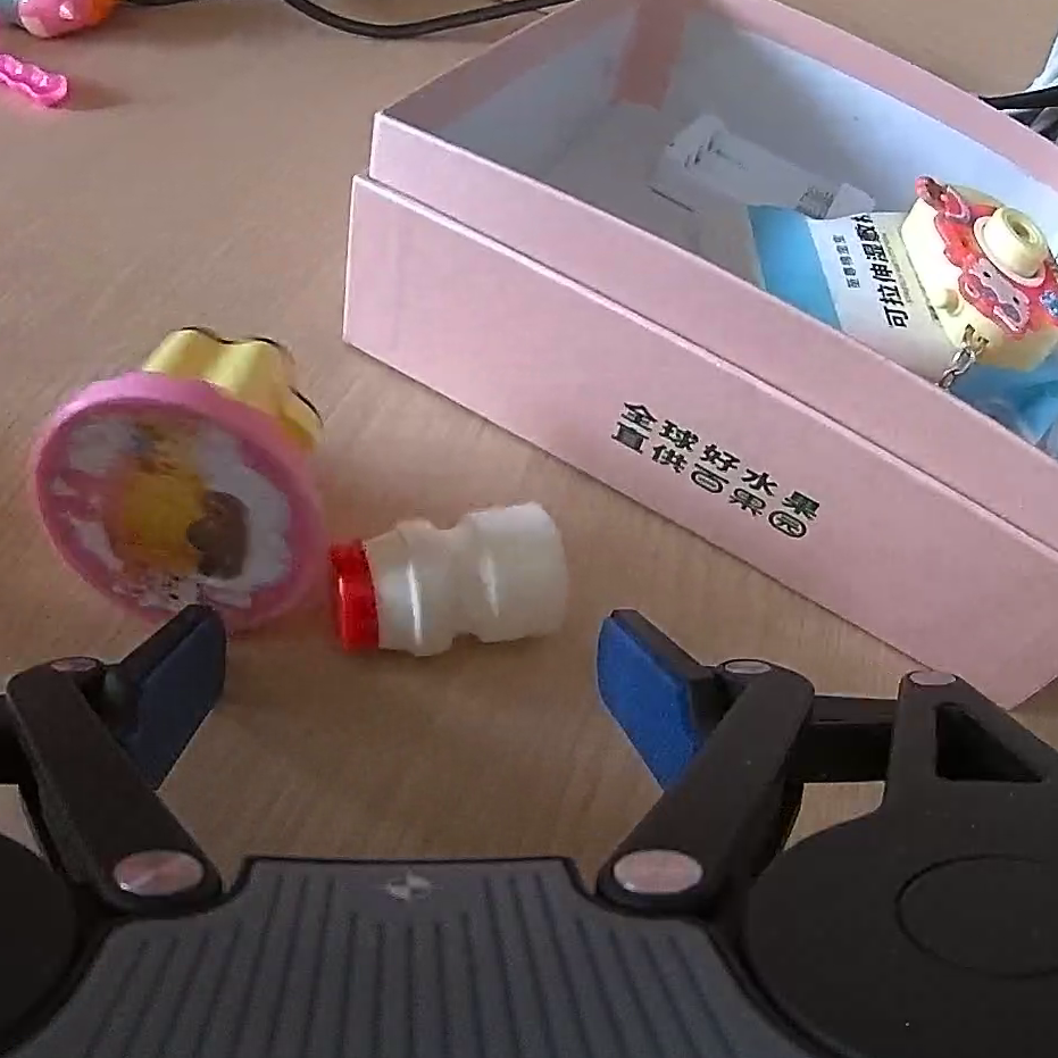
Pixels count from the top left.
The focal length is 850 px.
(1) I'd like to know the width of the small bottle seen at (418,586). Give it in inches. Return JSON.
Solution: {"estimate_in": 0.8}
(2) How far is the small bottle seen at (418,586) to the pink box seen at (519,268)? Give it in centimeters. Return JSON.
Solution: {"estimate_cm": 6.7}
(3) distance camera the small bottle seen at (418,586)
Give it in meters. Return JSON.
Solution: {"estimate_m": 0.154}
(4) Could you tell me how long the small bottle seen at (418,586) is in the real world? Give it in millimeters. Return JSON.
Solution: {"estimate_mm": 45}
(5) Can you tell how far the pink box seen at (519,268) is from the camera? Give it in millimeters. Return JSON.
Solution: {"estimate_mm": 169}
